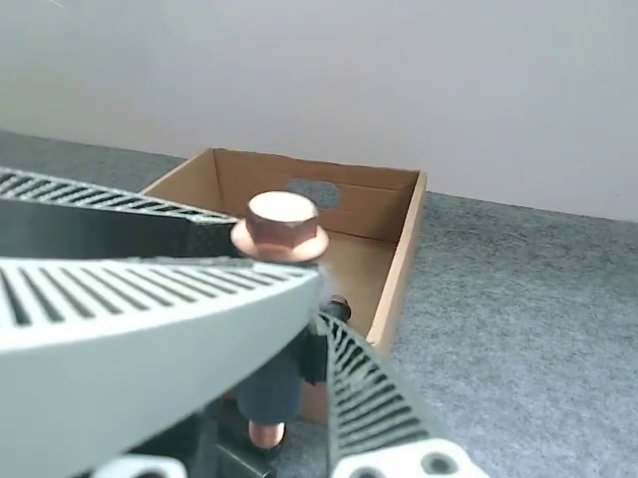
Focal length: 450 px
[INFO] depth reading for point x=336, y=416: 8.6 cm.
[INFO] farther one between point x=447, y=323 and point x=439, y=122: Point x=439, y=122.
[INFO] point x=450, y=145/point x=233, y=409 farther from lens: Point x=450, y=145.
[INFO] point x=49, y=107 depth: 57.2 cm.
